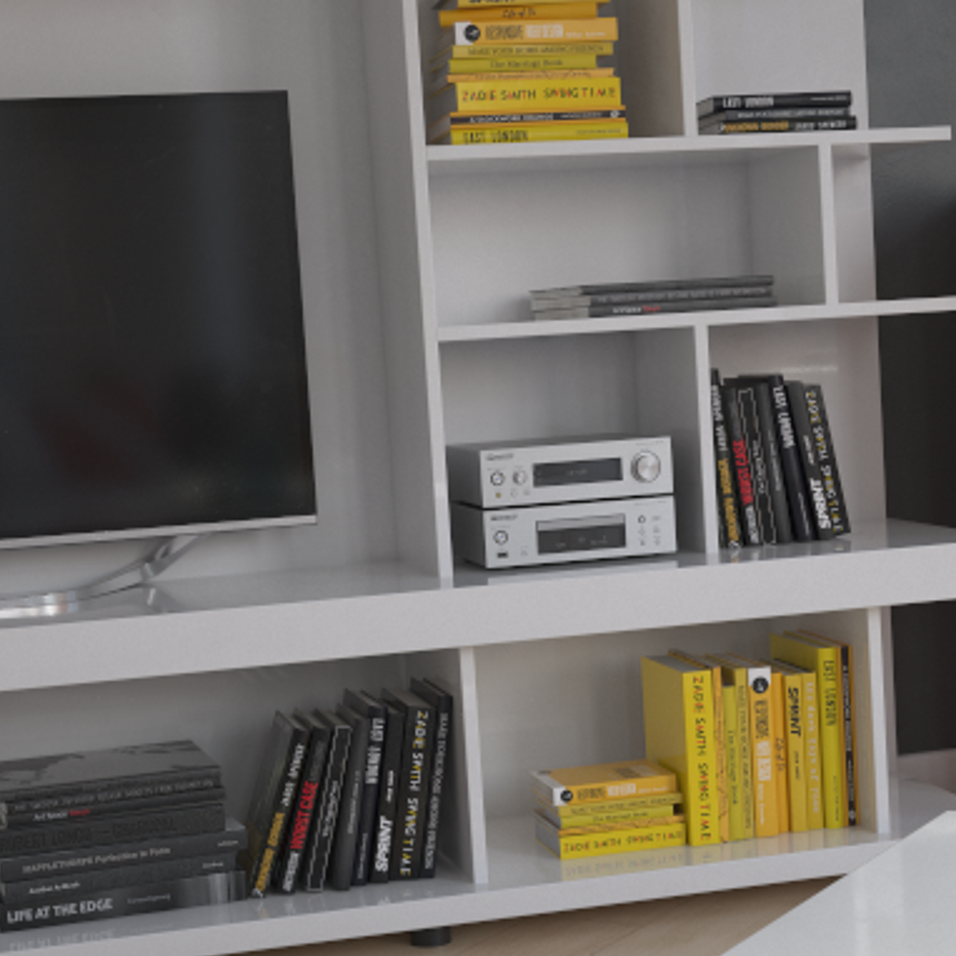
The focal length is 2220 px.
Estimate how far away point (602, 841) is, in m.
3.265
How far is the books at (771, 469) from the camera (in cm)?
338.8
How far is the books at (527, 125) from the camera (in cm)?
328.2
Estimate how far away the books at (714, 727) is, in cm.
331.9
